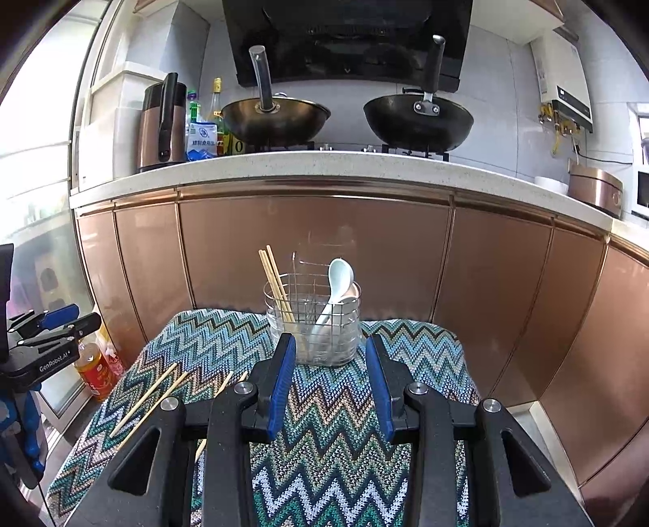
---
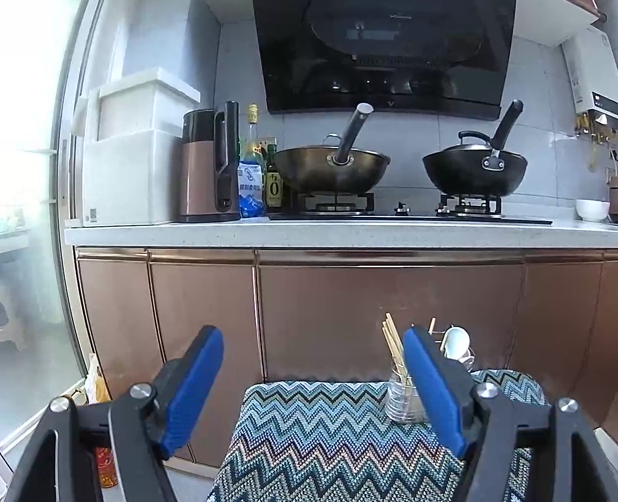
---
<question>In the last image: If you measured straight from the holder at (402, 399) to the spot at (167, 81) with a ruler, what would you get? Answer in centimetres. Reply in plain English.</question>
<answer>In the real scene, the holder at (402, 399) and the spot at (167, 81) are separated by 82.7 centimetres, point to point.</answer>
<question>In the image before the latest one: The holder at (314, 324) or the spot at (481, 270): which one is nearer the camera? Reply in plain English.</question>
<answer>The nearer to the camera, of the holder at (314, 324) and the spot at (481, 270), is the holder at (314, 324).</answer>
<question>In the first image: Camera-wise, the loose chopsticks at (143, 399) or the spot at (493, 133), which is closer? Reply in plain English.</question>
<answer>From the camera's viewpoint, the closer of the loose chopsticks at (143, 399) and the spot at (493, 133) is the loose chopsticks at (143, 399).</answer>
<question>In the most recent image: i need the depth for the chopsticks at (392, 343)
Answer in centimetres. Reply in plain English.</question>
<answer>The camera's distance to the chopsticks at (392, 343) comes out to 48.1 centimetres.</answer>
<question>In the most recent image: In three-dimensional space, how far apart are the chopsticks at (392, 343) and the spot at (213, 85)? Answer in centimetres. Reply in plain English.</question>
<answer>distance from the chopsticks at (392, 343) to the spot at (213, 85) is roughly 113.6 centimetres</answer>
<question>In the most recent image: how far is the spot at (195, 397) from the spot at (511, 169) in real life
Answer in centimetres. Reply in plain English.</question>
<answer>Measured point to point, the spot at (511, 169) and the spot at (195, 397) are 82.6 centimetres apart.</answer>
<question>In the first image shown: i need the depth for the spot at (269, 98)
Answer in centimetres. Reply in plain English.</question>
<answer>The depth at the spot at (269, 98) is 46.1 centimetres.</answer>
